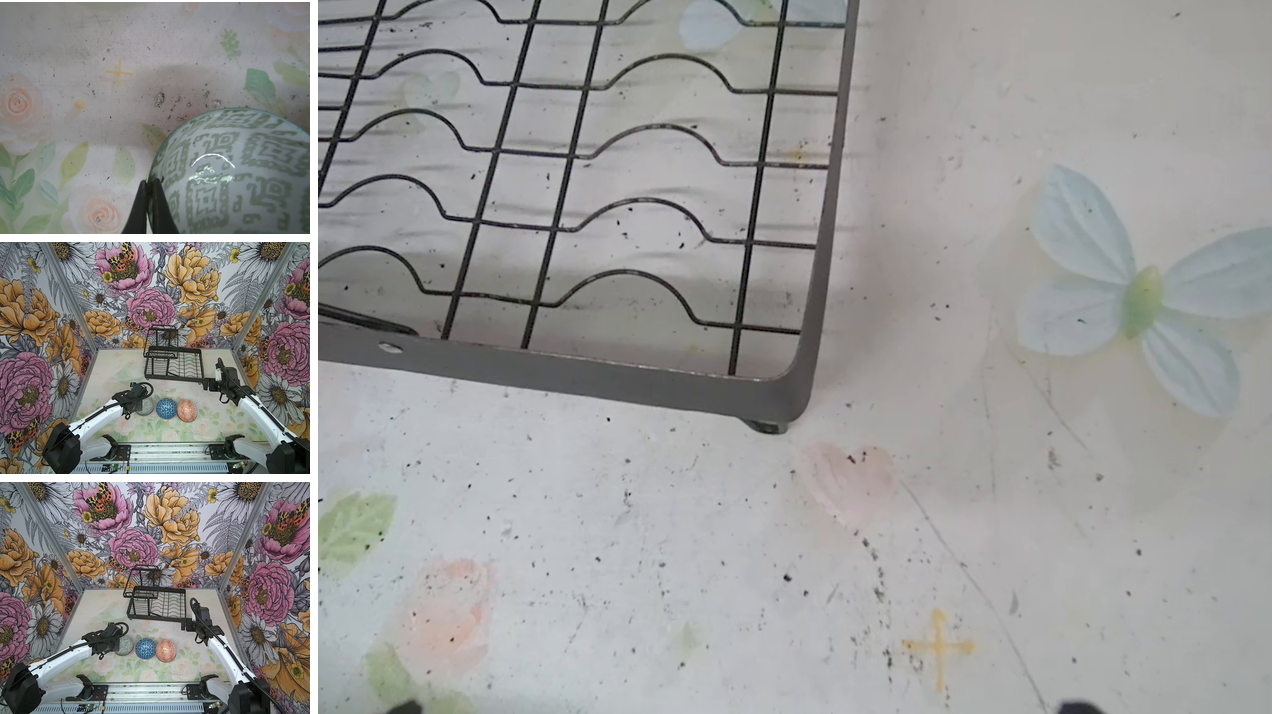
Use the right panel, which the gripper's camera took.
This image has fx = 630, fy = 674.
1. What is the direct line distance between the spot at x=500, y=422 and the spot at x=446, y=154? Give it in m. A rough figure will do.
0.13
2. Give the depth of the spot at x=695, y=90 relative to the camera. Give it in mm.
294
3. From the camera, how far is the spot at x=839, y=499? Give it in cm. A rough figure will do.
26
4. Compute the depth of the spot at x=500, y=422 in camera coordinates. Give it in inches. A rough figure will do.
11
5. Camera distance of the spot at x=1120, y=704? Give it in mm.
229
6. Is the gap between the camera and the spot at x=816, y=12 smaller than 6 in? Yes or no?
No.
